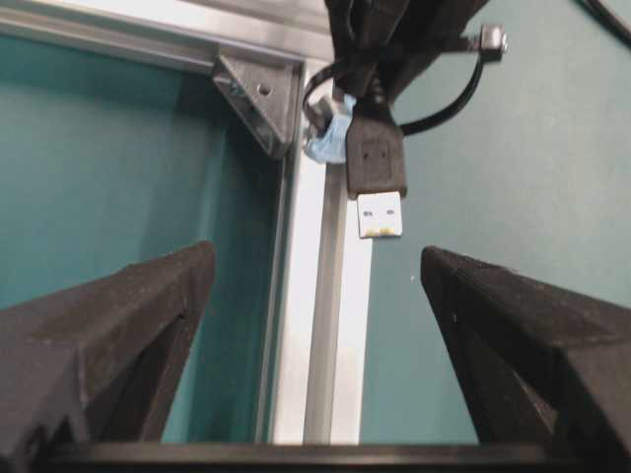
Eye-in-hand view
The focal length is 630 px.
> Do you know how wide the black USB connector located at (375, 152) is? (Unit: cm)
1.5
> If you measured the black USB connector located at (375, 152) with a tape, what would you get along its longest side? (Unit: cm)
4.0
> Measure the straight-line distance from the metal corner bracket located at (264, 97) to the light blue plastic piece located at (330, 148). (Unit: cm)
3.0
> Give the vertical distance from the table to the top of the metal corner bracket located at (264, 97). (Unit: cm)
2.5
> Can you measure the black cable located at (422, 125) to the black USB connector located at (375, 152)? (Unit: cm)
4.0
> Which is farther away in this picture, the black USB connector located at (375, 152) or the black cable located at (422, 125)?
black cable
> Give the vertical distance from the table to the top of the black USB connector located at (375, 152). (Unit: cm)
7.2
